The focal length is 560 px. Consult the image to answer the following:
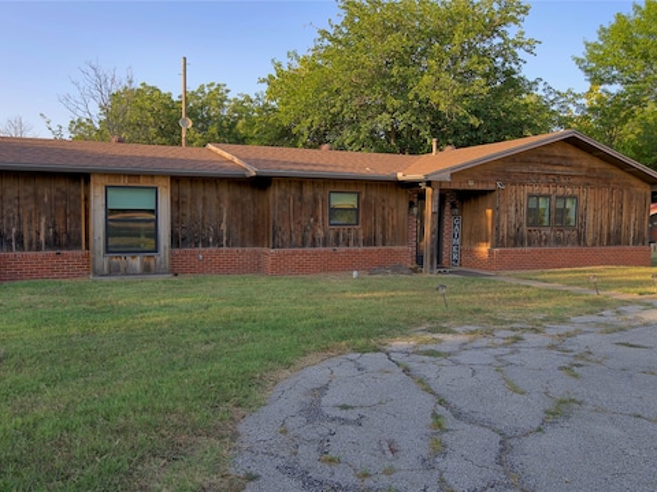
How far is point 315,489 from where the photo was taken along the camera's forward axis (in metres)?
3.02

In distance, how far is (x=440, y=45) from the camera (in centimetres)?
2673

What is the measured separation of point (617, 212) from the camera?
57.8ft

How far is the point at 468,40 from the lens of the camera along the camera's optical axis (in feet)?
88.1

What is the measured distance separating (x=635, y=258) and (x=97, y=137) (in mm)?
28394

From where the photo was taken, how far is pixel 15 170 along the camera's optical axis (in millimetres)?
11368

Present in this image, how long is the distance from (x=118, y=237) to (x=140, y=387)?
890cm

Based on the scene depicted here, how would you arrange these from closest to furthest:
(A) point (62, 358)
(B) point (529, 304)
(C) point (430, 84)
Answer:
1. (A) point (62, 358)
2. (B) point (529, 304)
3. (C) point (430, 84)

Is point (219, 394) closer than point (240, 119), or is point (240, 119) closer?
point (219, 394)

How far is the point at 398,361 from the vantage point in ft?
18.5

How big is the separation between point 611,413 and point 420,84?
22.0 meters

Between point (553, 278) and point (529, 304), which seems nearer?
point (529, 304)

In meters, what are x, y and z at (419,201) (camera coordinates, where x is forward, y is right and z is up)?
(15.92, 2.56, 1.26)

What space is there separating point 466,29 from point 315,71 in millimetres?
7355

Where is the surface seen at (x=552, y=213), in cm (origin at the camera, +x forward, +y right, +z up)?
(1658, 650, 94)

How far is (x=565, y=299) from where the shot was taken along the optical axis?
10.2 metres

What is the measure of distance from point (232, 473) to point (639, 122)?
38.4 metres

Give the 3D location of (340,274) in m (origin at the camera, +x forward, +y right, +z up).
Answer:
(14.22, 0.29, -0.71)

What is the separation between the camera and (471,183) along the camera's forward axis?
15272 millimetres

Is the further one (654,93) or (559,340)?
(654,93)

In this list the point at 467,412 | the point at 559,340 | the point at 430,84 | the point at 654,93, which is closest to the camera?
the point at 467,412

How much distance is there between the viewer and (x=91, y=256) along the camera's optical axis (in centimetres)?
1237

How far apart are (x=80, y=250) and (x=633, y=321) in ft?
35.8
